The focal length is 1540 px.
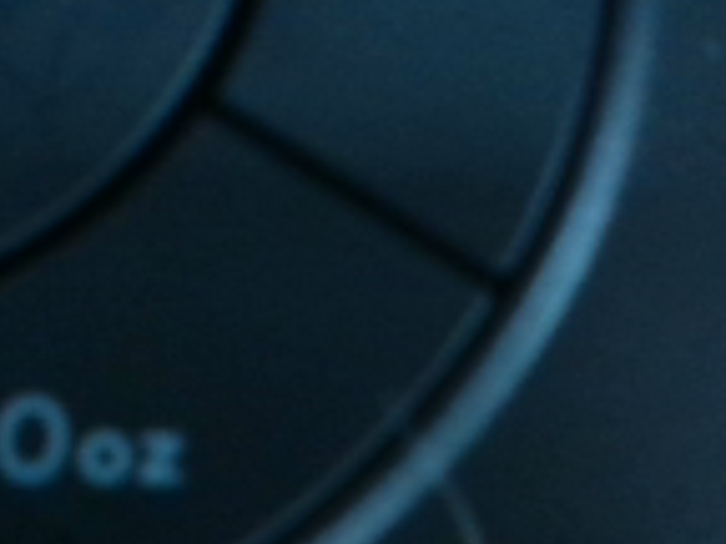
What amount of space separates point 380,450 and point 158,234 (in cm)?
1.1

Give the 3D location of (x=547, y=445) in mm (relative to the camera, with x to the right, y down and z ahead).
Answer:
(7, 7, 58)

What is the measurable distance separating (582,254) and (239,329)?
0.045ft

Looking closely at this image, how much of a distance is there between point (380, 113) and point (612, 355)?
1.3cm

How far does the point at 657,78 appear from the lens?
6.1cm

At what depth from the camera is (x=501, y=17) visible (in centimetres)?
6.0

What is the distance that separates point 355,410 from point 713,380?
14 mm

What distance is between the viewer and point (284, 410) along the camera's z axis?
5.7 centimetres

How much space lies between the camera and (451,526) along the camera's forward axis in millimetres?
57

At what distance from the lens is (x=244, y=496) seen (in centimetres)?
5.6

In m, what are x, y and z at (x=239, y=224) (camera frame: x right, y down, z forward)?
(-0.005, -0.002, 0.057)

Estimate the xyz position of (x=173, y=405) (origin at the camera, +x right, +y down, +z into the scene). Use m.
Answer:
(-0.007, 0.005, 0.056)

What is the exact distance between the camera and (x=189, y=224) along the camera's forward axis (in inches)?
2.25

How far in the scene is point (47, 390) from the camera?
0.055 m

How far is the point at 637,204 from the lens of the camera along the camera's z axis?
60mm

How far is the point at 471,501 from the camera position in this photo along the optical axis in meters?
0.057

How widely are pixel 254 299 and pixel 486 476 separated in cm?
1.1
